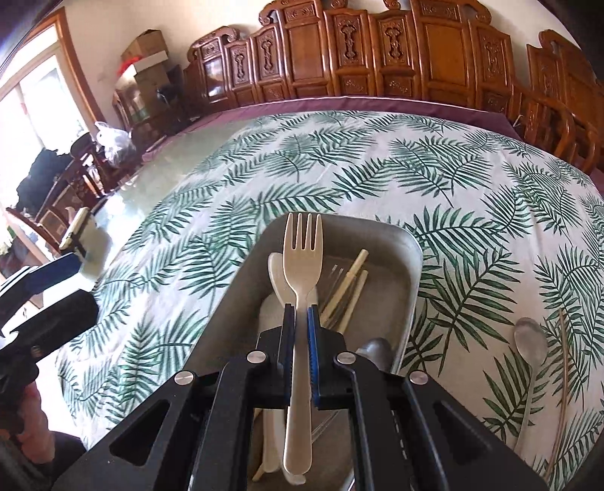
what is distance of the spot at pixel (145, 303) to the camera
A) 0.12 metres
B) 0.24 metres
C) 0.08 metres
D) 0.17 metres
Answer: B
Give me the depth of the fork at (302, 264).
A) 0.09 metres
B) 0.15 metres
Answer: B
Estimate the distance between the camera and the spot at pixel (138, 373).
A) 0.10 metres
B) 0.18 metres
Answer: B
Distance from camera: which is greater, the spot at pixel (391, 187) or the spot at pixel (384, 111)?
A) the spot at pixel (384, 111)
B) the spot at pixel (391, 187)
Answer: A
how far away is the fork at (302, 264) from the spot at pixel (121, 255)
A) 0.53 metres
B) 0.25 metres
C) 0.17 metres
D) 0.36 metres
Answer: D
Depth of the spot at pixel (260, 213) from the viewer?
A) 0.29 metres
B) 0.58 metres
Answer: A
State how much farther from the camera the spot at pixel (121, 255) is than the spot at pixel (324, 442).
A) 0.09 metres
B) 0.20 metres
C) 0.30 metres
D) 0.13 metres
Answer: B
